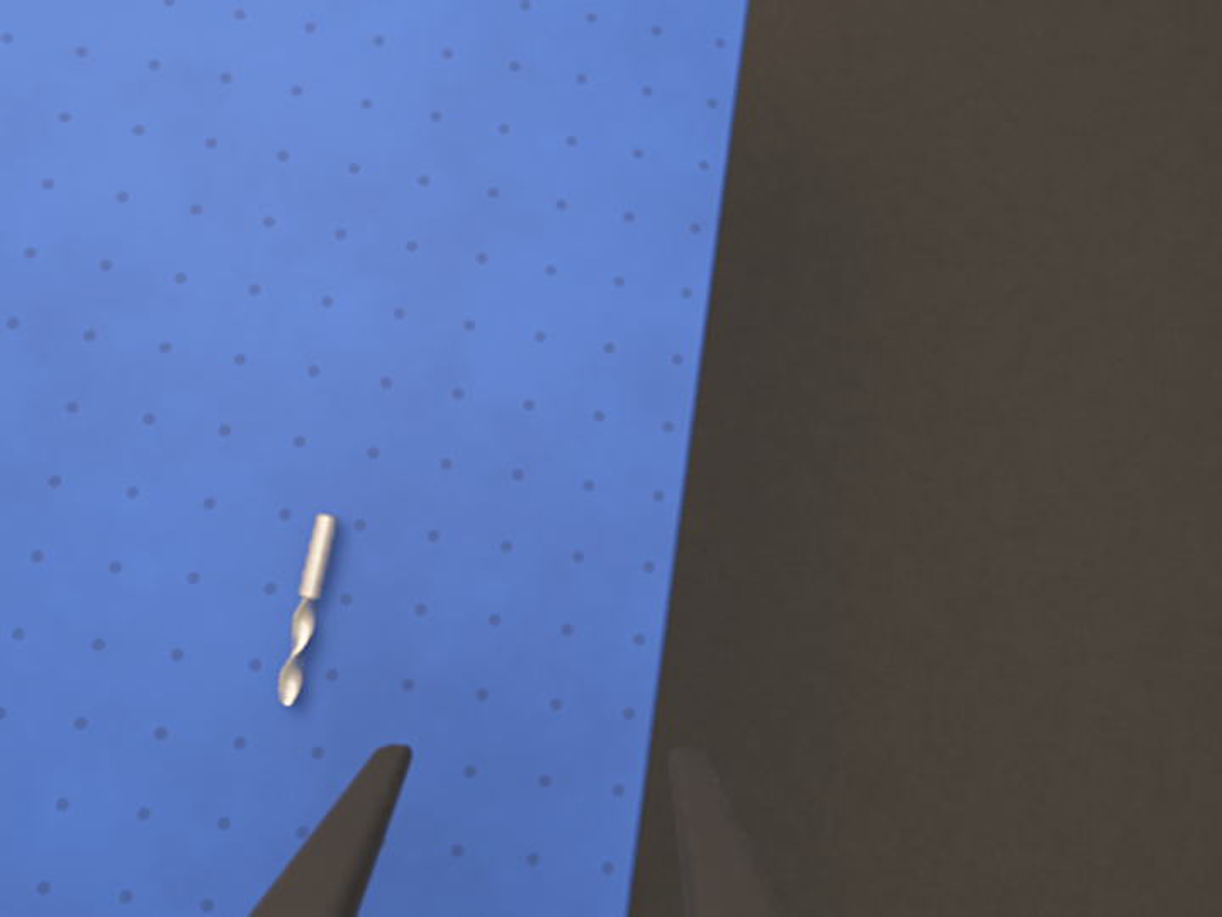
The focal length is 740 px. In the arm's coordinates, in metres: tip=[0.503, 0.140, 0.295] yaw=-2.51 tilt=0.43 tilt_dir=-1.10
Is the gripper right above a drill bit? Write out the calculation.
Drill bit: at (308, 605)
Going straight down, the gripper lands at: (545, 624)
Offset right in the picture: about -0.099 m
Offset up in the picture: about 0.009 m
Picture right, in the arm's axes = (cos(yaw), sin(yaw)) = (cos(-2.51), sin(-2.51)) = (-0.807, -0.590)
Picture up, in the arm's axes = (-sin(yaw), cos(yaw)) = (0.590, -0.807)
Move = offset right * picture right + offset up * picture up = -0.099 * (-0.807, -0.590) + 0.009 * (0.590, -0.807) = (0.085, 0.051) m
New position = tip + move = (0.503, 0.140) + (0.085, 0.051) = (0.588, 0.191) m
Distance to move = sqrt(0.085^2 + 0.051^2) = 0.099 m
Lined up (within 0.02 m)? 0.099 >= 0.02, so no
